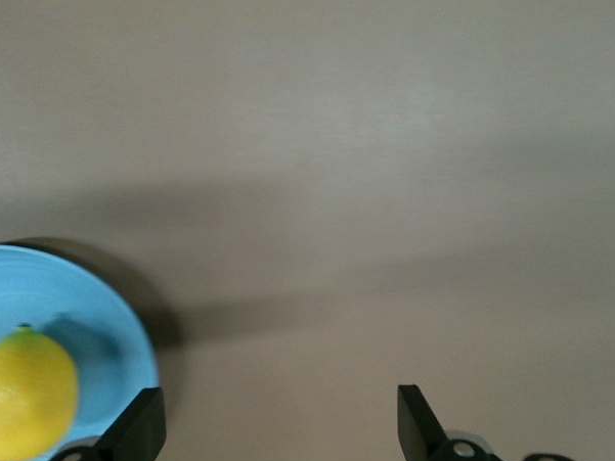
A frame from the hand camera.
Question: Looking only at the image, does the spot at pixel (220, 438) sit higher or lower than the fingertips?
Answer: Lower

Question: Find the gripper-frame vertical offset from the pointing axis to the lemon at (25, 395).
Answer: 1.7 inches down

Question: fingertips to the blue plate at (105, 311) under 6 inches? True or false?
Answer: False

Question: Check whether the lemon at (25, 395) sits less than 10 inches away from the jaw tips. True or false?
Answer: True

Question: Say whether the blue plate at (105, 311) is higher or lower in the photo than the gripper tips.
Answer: Higher

